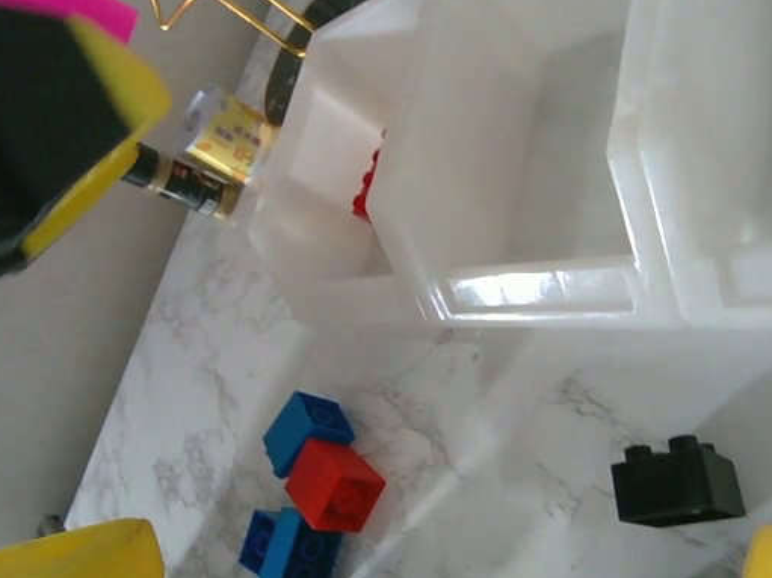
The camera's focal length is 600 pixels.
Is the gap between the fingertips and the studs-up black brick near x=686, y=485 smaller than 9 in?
yes
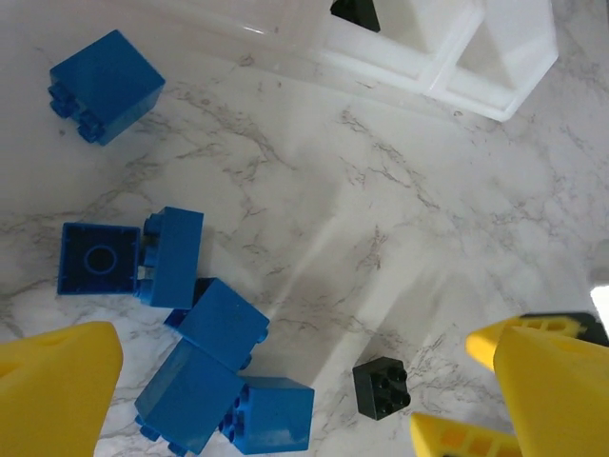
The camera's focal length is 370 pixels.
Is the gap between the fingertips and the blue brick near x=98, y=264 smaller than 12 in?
yes
